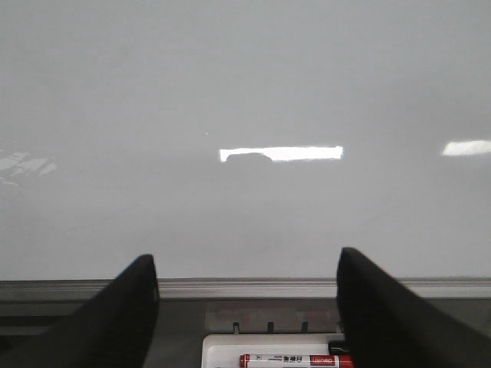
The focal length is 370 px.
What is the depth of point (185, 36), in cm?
32.1
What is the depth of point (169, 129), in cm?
32.7
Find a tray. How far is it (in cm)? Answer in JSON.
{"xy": [230, 349], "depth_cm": 43.7}
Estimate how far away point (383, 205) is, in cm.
33.0
